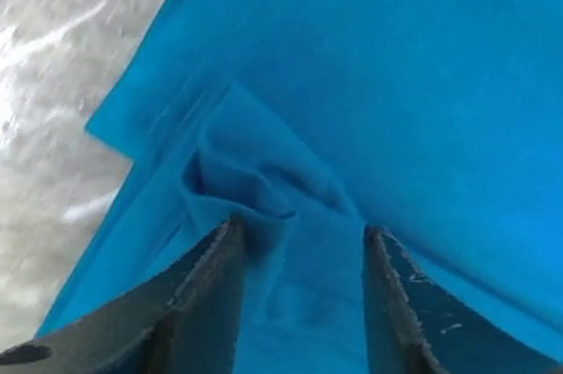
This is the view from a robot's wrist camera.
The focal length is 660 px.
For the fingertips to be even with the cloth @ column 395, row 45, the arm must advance 0.06 m.
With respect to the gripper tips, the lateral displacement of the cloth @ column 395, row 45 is 0.02 m to the right.
